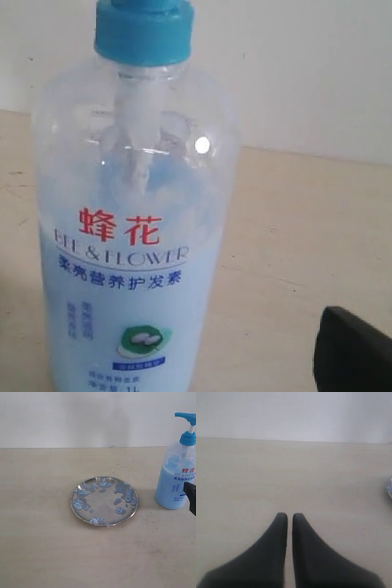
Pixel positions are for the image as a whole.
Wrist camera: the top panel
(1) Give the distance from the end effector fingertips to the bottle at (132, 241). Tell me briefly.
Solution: 6.0 cm, roughly.
